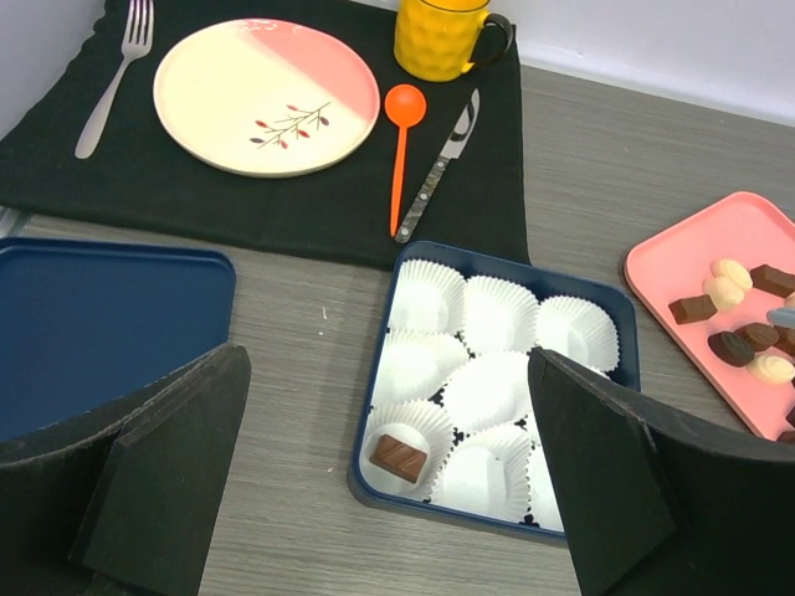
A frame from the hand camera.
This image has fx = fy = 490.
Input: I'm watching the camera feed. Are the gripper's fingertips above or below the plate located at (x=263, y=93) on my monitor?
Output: Below
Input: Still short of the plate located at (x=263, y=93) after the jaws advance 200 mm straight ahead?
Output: Yes
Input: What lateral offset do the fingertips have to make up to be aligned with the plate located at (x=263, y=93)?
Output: Left: 12.2 cm
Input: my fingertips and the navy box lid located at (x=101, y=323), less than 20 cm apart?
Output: No
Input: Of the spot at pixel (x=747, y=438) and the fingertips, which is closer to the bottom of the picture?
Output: The spot at pixel (x=747, y=438)
